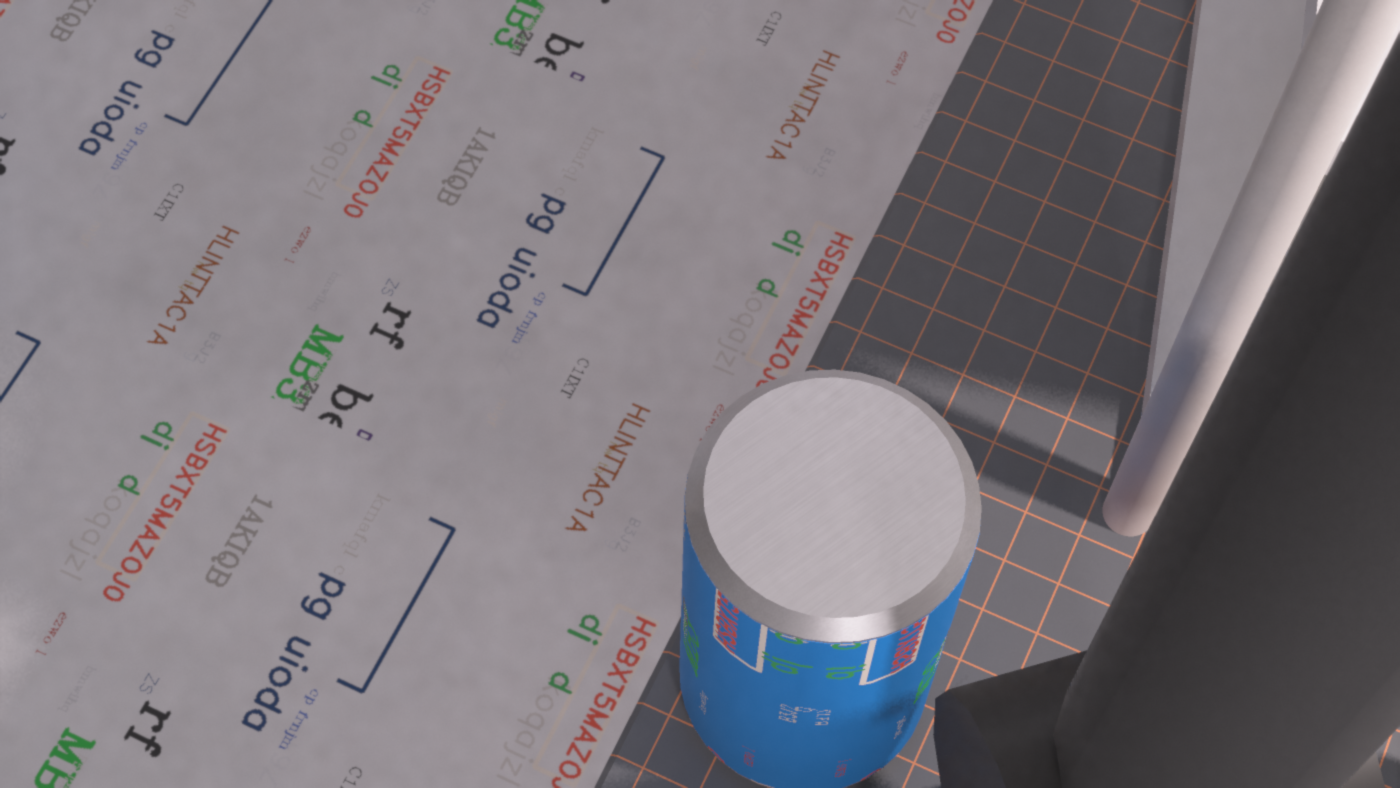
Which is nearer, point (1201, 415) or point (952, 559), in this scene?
point (952, 559)

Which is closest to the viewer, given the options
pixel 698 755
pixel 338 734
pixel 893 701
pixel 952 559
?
pixel 952 559

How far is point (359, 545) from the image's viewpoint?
4.504 ft

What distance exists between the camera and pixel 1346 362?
26.2cm

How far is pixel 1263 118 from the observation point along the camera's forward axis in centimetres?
68.7

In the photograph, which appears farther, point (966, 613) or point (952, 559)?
point (966, 613)

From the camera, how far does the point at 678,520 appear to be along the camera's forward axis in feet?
4.54

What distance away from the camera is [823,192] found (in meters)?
1.49

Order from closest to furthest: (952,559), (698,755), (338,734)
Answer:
(952,559)
(698,755)
(338,734)

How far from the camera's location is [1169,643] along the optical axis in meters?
0.35

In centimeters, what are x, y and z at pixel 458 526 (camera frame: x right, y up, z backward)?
(-14.4, -7.9, -137.9)

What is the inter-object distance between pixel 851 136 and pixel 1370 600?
122.4 cm

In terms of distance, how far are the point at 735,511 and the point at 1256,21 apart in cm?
28.7

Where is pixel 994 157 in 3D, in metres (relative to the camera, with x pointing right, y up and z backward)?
(0.088, 0.071, -0.694)

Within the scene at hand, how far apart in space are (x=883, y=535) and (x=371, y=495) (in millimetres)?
912

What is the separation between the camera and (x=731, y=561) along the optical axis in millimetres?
504

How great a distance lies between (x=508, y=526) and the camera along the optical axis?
1380 mm

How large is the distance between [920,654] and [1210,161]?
0.723 feet

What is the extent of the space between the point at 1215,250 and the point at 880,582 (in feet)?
0.35

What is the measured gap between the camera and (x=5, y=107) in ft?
4.93

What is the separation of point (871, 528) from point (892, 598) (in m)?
0.02

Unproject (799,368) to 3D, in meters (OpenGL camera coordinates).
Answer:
(0.061, 0.016, -1.430)
